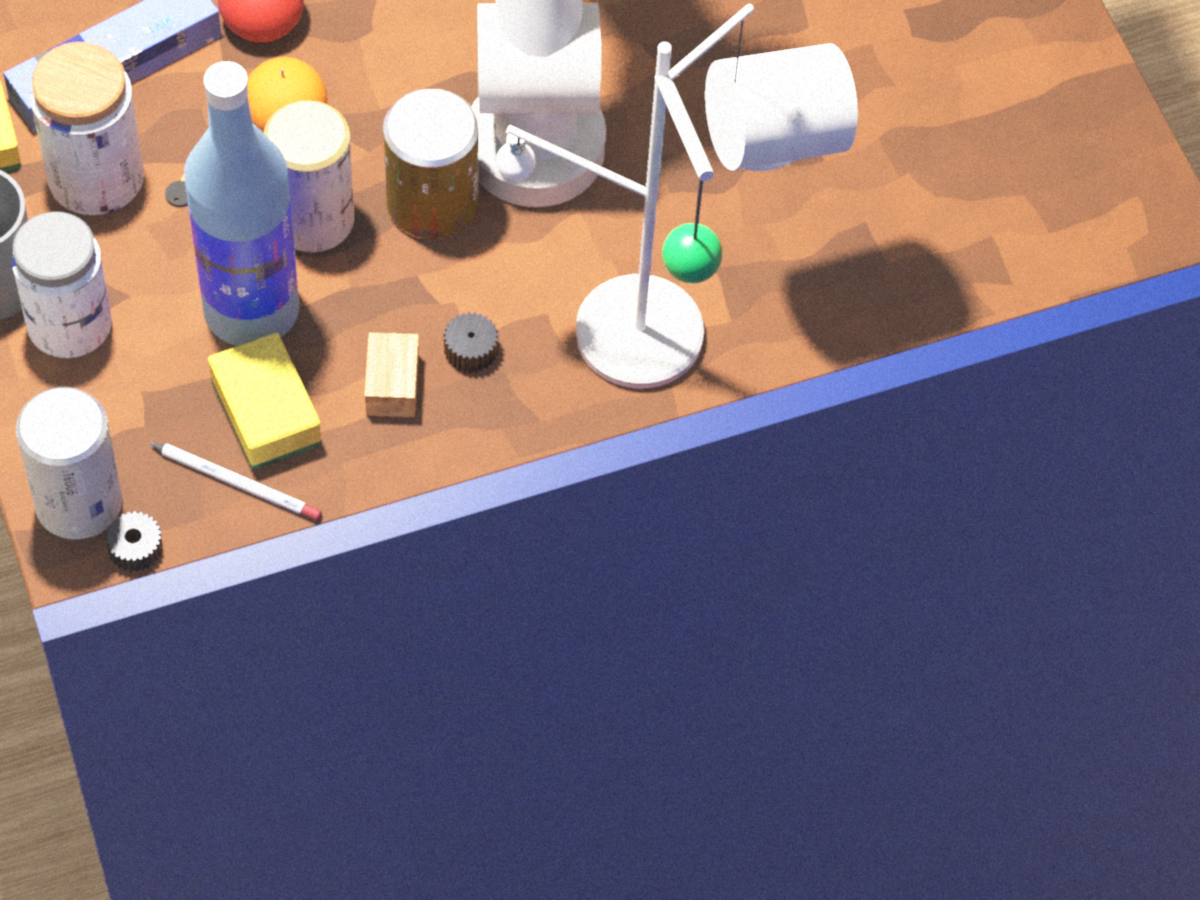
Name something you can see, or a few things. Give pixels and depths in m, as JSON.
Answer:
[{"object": "block", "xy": [391, 375], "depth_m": 2.439}, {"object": "mug", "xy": [781, 107], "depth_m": 2.314}]

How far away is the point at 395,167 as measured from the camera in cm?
246.6

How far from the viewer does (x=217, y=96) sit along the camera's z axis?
2233 mm

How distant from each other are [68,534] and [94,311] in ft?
0.580

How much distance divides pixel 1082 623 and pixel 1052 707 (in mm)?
139

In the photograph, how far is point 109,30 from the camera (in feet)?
8.476

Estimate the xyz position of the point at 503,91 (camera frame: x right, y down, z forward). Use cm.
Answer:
(-7.4, -27.6, 244.1)

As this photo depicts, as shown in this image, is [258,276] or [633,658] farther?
[258,276]

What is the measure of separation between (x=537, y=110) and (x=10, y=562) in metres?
1.160

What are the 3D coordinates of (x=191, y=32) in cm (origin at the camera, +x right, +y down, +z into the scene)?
(-33.5, -34.2, 259.8)

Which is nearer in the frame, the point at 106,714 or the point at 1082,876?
the point at 106,714

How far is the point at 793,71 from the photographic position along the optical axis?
232.4cm

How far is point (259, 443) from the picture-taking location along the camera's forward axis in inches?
94.46

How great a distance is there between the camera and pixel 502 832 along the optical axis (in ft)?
7.051

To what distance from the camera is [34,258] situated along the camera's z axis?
2377 millimetres

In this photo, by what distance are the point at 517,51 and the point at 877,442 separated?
69.9cm

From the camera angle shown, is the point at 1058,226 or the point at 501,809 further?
the point at 1058,226

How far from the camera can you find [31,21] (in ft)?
8.628
